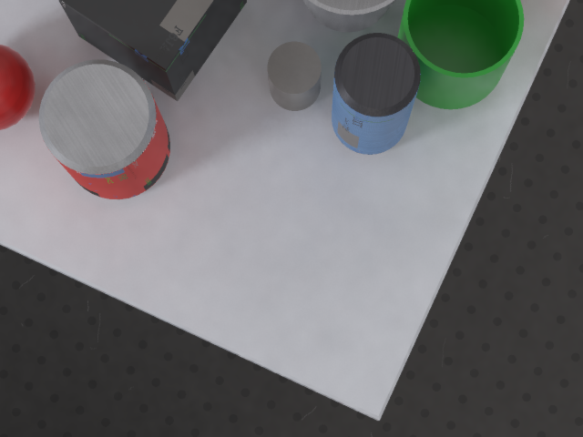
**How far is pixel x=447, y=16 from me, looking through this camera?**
42.5 inches

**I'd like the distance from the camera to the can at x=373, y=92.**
37.0 inches

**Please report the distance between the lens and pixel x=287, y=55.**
40.4 inches

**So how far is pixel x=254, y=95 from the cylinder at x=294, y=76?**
2.4 inches

